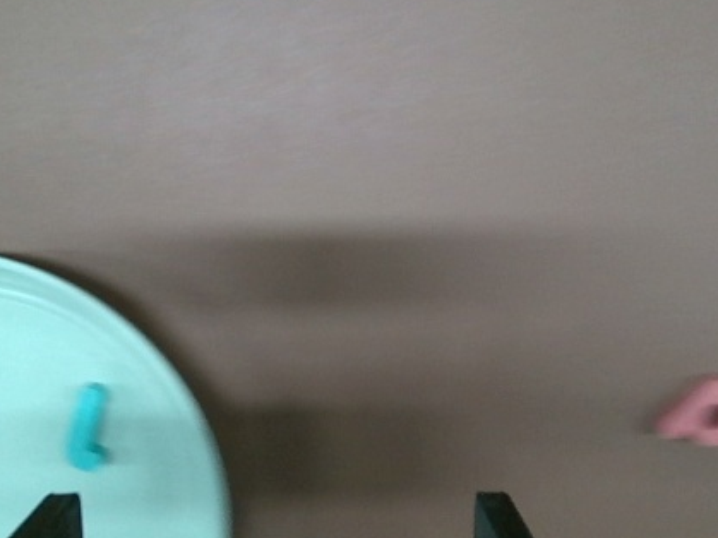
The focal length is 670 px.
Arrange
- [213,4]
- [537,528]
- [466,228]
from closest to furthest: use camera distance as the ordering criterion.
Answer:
[213,4], [466,228], [537,528]

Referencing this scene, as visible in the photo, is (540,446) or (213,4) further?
(540,446)

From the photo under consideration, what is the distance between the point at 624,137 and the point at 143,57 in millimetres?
183

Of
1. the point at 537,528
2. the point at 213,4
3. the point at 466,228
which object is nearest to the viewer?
the point at 213,4

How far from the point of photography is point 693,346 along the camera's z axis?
0.892 feet

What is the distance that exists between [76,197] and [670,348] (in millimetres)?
239

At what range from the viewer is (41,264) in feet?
0.806

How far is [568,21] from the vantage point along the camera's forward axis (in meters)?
0.247

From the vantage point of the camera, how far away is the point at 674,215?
0.860ft

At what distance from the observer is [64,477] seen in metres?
0.253

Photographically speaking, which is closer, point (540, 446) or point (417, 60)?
point (417, 60)

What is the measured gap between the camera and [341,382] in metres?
0.262

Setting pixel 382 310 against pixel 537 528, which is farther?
pixel 537 528

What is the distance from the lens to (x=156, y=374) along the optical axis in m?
0.230

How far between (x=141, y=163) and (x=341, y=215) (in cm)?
7.7

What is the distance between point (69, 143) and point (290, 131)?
0.270 ft

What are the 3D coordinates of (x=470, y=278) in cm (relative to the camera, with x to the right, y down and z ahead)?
(4.3, 0.4, 26.0)

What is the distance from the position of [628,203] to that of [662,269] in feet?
0.100

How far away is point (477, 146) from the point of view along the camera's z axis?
252 mm

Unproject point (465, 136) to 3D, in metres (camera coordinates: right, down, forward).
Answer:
(0.040, -0.050, 0.251)

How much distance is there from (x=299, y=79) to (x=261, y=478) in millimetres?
157

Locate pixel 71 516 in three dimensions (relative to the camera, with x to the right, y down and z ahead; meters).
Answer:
(-0.062, 0.054, 0.141)

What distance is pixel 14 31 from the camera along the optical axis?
0.232 metres
